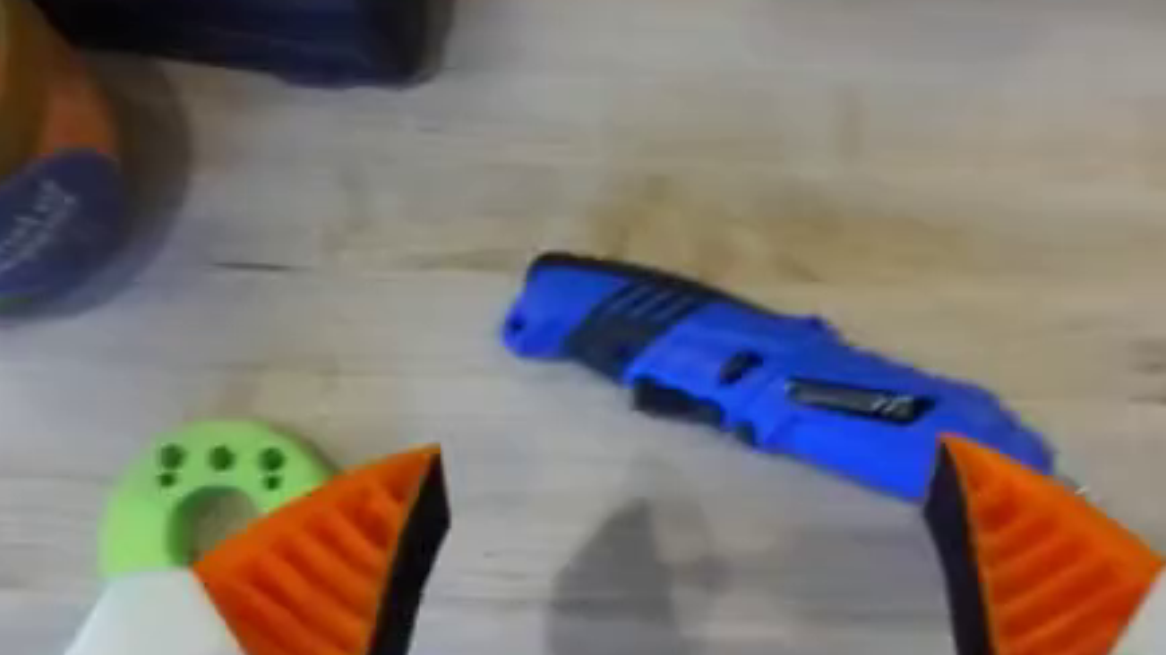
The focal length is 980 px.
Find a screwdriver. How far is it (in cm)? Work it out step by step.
Pixel: (769, 390)
Edges: (761, 449), (806, 317)
Size in the image = sqrt((806 - 761)**2 + (449 - 317)**2) = 139 px
Physical size ~ 5.3 cm
Depth = focal length * physical size / size in the image = 980 * 5.3 / 139 = 37.4 cm
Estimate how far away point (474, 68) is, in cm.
41.9
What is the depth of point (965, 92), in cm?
41.3
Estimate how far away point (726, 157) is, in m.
0.409
